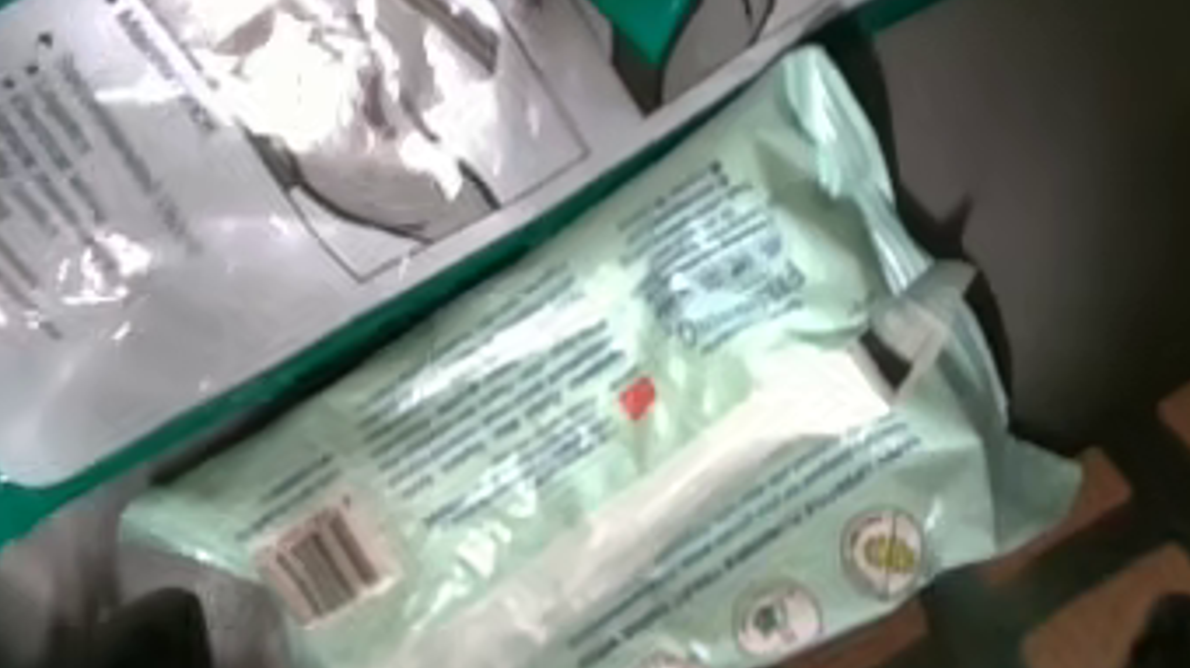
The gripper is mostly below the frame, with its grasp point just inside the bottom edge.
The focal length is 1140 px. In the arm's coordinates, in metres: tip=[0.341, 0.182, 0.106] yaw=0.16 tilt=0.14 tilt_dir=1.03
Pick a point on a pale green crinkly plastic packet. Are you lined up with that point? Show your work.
Pale green crinkly plastic packet: at (624, 494)
Spot straight below the gripper: (610, 321)
Error right in the image: about 0.002 m
Error up in the image: about -0.026 m
Image right, in the arm's axes = (cos(yaw), sin(yaw)) = (cos(0.16), sin(0.16)) = (0.987, 0.159)
Image up, in the arm's axes = (-sin(yaw), cos(yaw)) = (-0.159, 0.987)
Move = error right * image right + error up * image up = 0.002 * (0.987, 0.159) + (-0.026) * (-0.159, 0.987) = (0.006, -0.025) m
New position = tip + move = (0.341, 0.182) + (0.006, -0.025) = (0.347, 0.157) m
Distance to move = sqrt(0.006^2 + (-0.025)^2) = 0.026 m
Lined up (within 0.02 m)? 0.026 >= 0.02, so no
